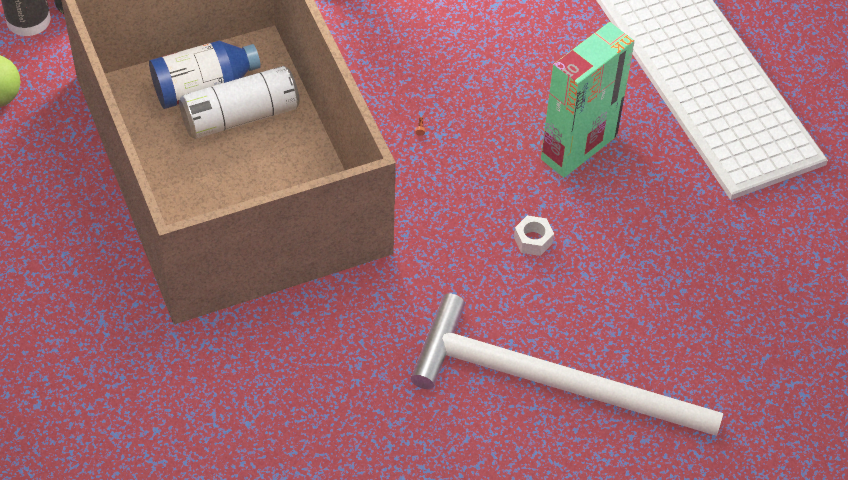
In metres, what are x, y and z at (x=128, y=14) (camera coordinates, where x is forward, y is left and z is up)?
(2.134, 0.346, 0.264)

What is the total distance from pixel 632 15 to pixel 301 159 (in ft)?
1.507

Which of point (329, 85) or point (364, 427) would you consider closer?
point (364, 427)

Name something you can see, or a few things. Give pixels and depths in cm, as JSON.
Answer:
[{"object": "bottle", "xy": [200, 69], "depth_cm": 213.5}, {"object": "box", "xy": [586, 99], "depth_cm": 203.3}]

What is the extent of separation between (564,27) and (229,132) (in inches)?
17.41

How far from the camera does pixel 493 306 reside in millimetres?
2025

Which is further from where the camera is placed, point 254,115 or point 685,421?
point 254,115

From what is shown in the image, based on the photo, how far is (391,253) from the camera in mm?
2059

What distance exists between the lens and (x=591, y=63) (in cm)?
200.6

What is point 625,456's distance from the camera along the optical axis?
192.1cm

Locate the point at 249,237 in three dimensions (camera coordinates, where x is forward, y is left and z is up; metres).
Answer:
(1.926, 0.184, 0.003)

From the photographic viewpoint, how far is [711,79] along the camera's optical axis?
2.201m

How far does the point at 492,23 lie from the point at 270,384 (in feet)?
1.905

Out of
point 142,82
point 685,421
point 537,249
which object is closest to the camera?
point 685,421

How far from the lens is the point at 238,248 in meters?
1.934

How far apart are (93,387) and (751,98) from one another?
84.9cm

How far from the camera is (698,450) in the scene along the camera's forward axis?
192.8cm

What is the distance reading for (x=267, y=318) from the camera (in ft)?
6.587
